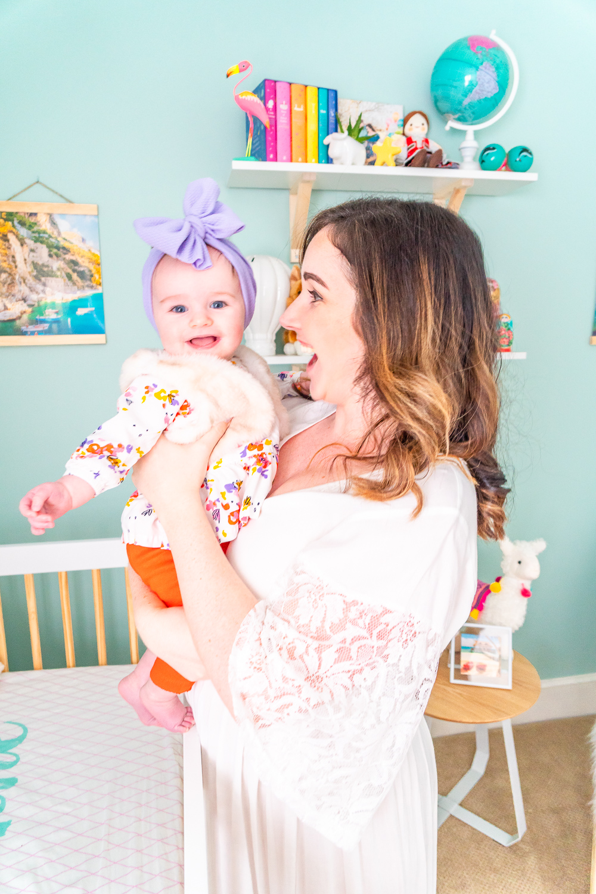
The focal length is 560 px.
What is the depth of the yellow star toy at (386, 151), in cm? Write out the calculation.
Edges: (387, 136), (387, 166)
Physical span ≈ 9.7 cm
Span in the image = 166 − 136 = 30 px
Depth = focal length × physical span ÷ span in the image = 560 × 9.7 ÷ 30 = 181.1 cm
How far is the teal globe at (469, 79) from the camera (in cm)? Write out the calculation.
Edges: (471, 35), (470, 124)
Physical span ≈ 30.0 cm
Span in the image = √((471 − 470)² + (124 − 35)²) = 89 px
Depth = focal length × physical span ÷ span in the image = 560 × 30.0 ÷ 89 = 188.8 cm
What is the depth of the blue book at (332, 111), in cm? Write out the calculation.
Edges: (333, 89), (332, 133)
Physical span ≈ 14.1 cm
Span in the image = √((333 − 332)² + (133 − 89)²) = 44 px
Depth = focal length × physical span ÷ span in the image = 560 × 14.1 ÷ 44 = 179.5 cm
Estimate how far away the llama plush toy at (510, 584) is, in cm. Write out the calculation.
Edges: (521, 540), (493, 624)
Physical span ≈ 31.0 cm
Span in the image = √((521 − 493)² + (624 − 540)²) = 89 px
Depth = focal length × physical span ÷ span in the image = 560 × 31.0 ÷ 89 = 195.1 cm
